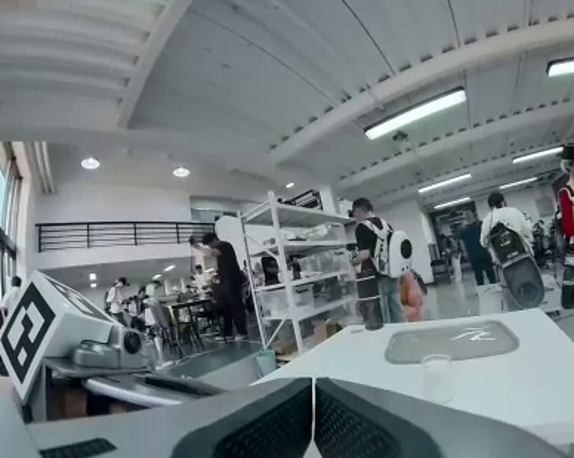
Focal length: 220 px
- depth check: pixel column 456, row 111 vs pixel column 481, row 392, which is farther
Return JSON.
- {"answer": "pixel column 456, row 111"}
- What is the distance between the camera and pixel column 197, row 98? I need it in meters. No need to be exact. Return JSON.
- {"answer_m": 2.2}
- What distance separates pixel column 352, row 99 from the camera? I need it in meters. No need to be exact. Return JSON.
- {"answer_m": 2.4}
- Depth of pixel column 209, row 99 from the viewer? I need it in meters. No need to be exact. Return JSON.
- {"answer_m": 2.2}
